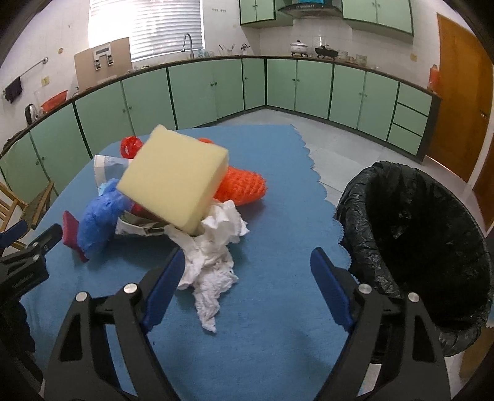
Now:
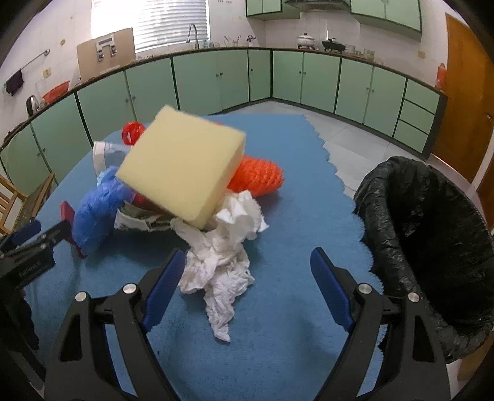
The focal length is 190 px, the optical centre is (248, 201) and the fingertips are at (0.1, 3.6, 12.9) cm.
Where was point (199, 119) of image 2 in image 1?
[189, 138]
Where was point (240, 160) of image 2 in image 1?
[224, 173]
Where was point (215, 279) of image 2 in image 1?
[202, 277]
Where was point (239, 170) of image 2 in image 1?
[223, 182]
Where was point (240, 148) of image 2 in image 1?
[224, 163]
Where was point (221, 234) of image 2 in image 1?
[208, 238]
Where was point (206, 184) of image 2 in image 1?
[194, 195]
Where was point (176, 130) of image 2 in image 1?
[169, 148]
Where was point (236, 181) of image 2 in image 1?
[222, 191]
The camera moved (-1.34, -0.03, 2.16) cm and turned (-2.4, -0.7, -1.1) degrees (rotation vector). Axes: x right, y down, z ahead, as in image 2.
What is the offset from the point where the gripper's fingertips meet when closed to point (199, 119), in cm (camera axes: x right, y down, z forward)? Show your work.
Same point in image 1: (189, 138)
Lens distortion: small
With the camera's turn undone = (189, 138) rotated by (2.4, 0.7, 1.1) degrees = (192, 128)
Parallax in y = 128 - 119 = 9 px, too small to triangulate
Depth ~ 15.1 cm
Right of the camera ~ -4.2 cm
Down from the camera ~ -7.2 cm
From the fingertips = (right, down, depth) - fingertips = (-4.2, -7.2, 15.1) - (0.1, 3.6, 12.9) = (-4.3, -10.8, 2.2) cm
Would closing now pinch that exact spot? no
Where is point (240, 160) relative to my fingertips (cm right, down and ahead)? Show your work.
Same point in image 1: (224, 173)
Lens distortion: too large to triangulate
Depth ~ 16.0 cm
Right of the camera = (x - centre x) * depth / focal length = (240 - 248) * 16.0 / 190 = -0.7 cm
Down from the camera = (y - centre y) * depth / focal length = (160 - 201) * 16.0 / 190 = -3.5 cm
From the fingertips = (right, down, depth) - fingertips = (-0.7, -3.5, 16.0) - (0.1, 3.6, 12.9) = (-0.8, -7.1, 3.1) cm
Would closing now pinch that exact spot? no
